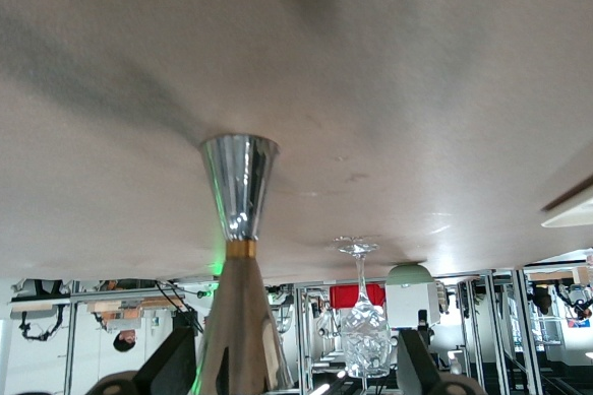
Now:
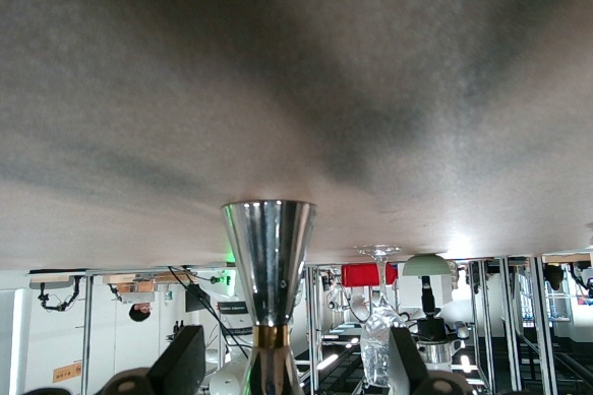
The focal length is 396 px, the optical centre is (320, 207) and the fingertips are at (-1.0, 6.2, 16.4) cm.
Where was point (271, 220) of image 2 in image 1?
[241, 150]
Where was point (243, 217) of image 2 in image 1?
[218, 148]
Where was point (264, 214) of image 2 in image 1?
[235, 144]
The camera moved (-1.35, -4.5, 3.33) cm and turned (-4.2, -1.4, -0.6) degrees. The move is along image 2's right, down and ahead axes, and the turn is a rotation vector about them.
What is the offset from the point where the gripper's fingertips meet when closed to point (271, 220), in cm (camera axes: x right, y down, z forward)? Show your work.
Same point in image 1: (241, 150)
Lens distortion: small
Without the rotation = (241, 150) rotated by (4.2, 1.4, 0.6) degrees = (251, 120)
Shift in y = 120 - 220 = -100 px
Pixels from centre = 120 - 207 = -87 px
Depth = (focal length * move down - pixels from centre * move ahead) / shift = (396 * (-4.5) - (-87) * 3.33) / (-100) = (-1782 - (-289.71)) / (-100) = -1492.29 / (-100) = 14.9 cm
Right of the camera = (x - centre x) * depth / focal length = (271 - 320) * 14.9 / 396 = -1.8 cm
Down from the camera = (y - centre y) * depth / focal length = (220 - 207) * 14.9 / 396 = 0.5 cm
Offset = (right, down, depth) - fingertips = (-1.8, 0.5, 14.9) - (-1.0, 6.2, 16.4) = (-0.8, -5.7, -1.5) cm
Would closing now pinch that exact spot? no
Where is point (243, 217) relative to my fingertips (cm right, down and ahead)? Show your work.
Same point in image 1: (218, 148)
Lens distortion: small
Without the rotation = (218, 148) rotated by (4.2, 1.4, 0.6) degrees = (228, 117)
Shift in y = 117 - 217 = -100 px
Pixels from centre = 117 - 207 = -90 px
Depth = (focal length * move down - pixels from centre * move ahead) / shift = (396 * (-4.5) - (-90) * 3.33) / (-100) = (-1782 - (-299.7)) / (-100) = -1482.3 / (-100) = 14.8 cm
Right of the camera = (x - centre x) * depth / focal length = (243 - 320) * 14.8 / 396 = -2.9 cm
Down from the camera = (y - centre y) * depth / focal length = (217 - 207) * 14.8 / 396 = 0.4 cm
Offset = (right, down, depth) - fingertips = (-2.9, 0.4, 14.8) - (-1.0, 6.2, 16.4) = (-1.9, -5.8, -1.6) cm
Would closing now pinch that exact spot? no
